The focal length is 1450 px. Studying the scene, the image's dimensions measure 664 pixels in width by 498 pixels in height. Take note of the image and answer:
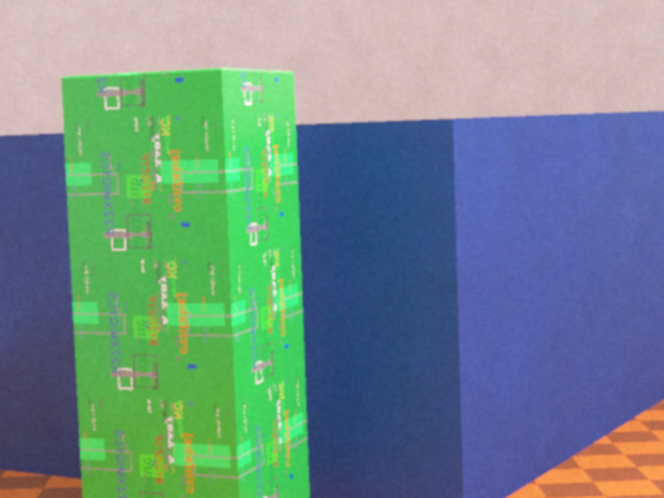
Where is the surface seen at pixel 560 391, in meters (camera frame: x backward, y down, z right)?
(-0.711, 0.069, 0.112)

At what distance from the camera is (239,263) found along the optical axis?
1.764 ft

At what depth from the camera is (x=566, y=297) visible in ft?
2.35

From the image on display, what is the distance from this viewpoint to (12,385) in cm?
72.7

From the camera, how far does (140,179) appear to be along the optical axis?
539 mm

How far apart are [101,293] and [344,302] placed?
0.12m

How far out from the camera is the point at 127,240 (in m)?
0.54

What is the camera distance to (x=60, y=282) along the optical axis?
70.6 centimetres

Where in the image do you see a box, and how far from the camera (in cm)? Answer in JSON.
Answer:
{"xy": [187, 319], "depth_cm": 53.8}

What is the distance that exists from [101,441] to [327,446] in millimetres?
122

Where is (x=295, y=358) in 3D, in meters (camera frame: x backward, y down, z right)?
(-0.589, 0.045, -0.015)

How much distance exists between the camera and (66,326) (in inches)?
27.80

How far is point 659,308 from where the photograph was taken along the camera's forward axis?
0.85 metres

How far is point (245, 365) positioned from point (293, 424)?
0.06 m
